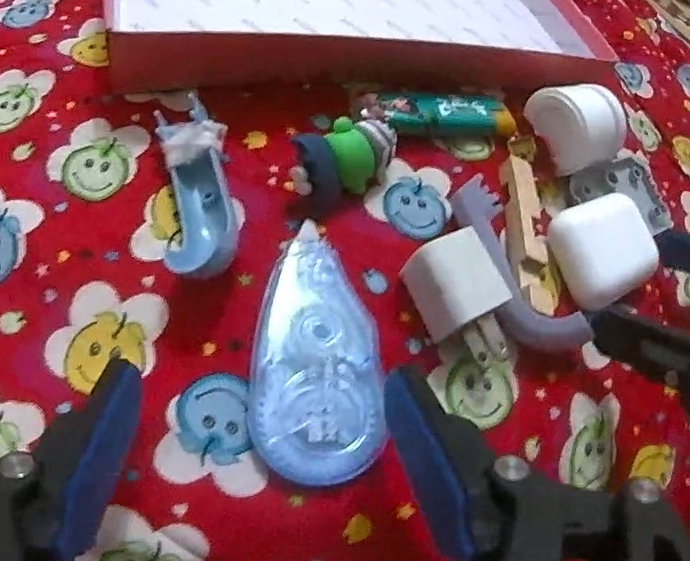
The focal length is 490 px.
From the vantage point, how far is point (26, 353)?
0.415 feet

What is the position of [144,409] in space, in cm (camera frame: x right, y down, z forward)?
(-5.8, 3.9, 13.1)

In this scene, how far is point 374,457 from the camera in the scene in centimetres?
13.4

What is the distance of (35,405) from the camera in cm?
12.0

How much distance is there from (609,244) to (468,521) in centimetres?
15.4

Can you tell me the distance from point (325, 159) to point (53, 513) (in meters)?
0.14

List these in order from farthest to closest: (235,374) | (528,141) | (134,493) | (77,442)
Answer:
(528,141) > (235,374) > (134,493) > (77,442)

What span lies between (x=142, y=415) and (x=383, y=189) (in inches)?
4.80

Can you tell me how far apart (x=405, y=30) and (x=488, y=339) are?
0.18 m

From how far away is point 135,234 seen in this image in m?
0.15

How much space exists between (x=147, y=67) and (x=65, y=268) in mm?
86

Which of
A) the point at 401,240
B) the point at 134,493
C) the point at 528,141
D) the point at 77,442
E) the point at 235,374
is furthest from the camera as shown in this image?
the point at 528,141

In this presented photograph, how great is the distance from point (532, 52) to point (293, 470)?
21.4 centimetres

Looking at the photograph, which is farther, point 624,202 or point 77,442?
point 624,202

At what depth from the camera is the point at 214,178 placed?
0.16 meters

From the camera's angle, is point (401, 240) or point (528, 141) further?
point (528, 141)

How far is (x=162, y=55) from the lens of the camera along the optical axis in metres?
0.16

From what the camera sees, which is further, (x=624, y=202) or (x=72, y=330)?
(x=624, y=202)

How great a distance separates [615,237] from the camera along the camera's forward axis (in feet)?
0.61

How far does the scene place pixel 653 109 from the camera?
0.909ft

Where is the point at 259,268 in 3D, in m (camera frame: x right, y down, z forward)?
(-0.029, -0.004, 0.162)

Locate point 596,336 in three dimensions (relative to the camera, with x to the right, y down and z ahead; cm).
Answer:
(9.5, 2.2, 16.4)

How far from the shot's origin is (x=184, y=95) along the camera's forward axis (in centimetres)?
18.5
